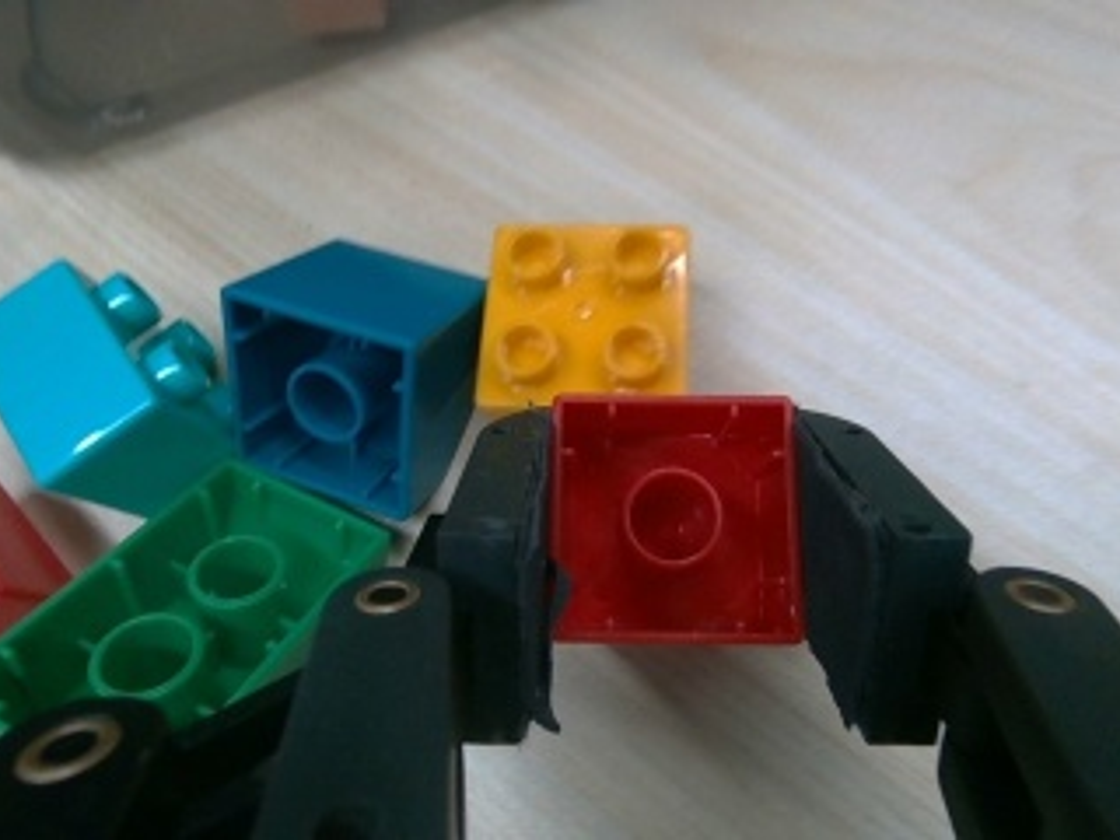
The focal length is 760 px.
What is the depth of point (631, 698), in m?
0.12
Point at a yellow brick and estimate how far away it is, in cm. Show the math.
Location: (593, 316)
Opposite edges: (484, 320), (687, 320)
Size in the image = 687 - 484 = 203 px
Actual size: about 3.1 cm
Depth = focal length * actual size / size in the image = 760 * 3.1 / 203 = 11.6 cm
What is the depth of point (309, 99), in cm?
16.0
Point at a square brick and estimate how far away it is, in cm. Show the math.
Location: (670, 519)
Opposite edges: (677, 397), (677, 642)
Size in the image = 642 - 397 = 245 px
Actual size: about 2.9 cm
Depth = focal length * actual size / size in the image = 760 * 2.9 / 245 = 9.0 cm
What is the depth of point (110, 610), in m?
0.10
